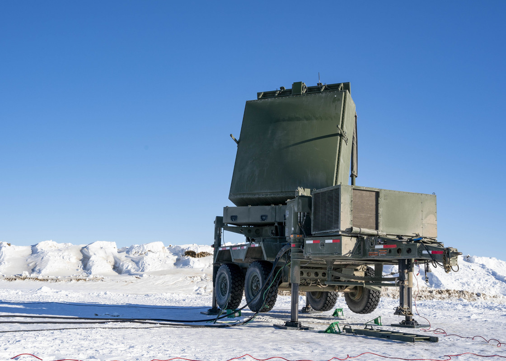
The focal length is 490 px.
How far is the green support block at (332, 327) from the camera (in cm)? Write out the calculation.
Endpoints: (323, 331), (341, 331)
Real size: about 33.5 cm
Size in the image = 341 - 323 = 18 px
Depth = focal length * real size / size in the image = 490 * 33.5 / 18 = 911.9 cm
